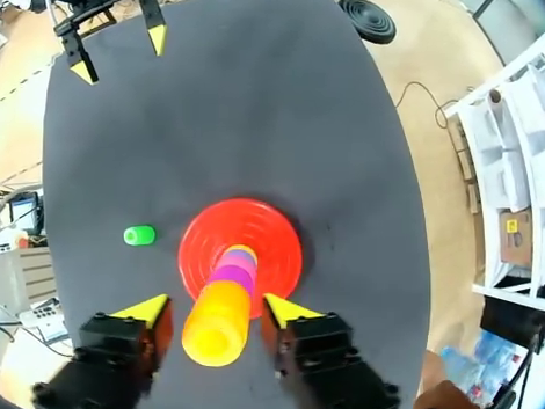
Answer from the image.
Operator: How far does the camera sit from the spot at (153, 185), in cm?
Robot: 34.0 centimetres from the camera.
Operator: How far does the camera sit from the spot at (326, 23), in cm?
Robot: 37.9 centimetres from the camera.
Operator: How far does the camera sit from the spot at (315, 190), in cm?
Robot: 35.3 centimetres from the camera.
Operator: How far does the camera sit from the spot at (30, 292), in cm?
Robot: 35.9 centimetres from the camera.
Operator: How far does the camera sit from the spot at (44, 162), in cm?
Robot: 32.9 centimetres from the camera.
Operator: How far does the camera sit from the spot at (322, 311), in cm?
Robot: 33.8 centimetres from the camera.
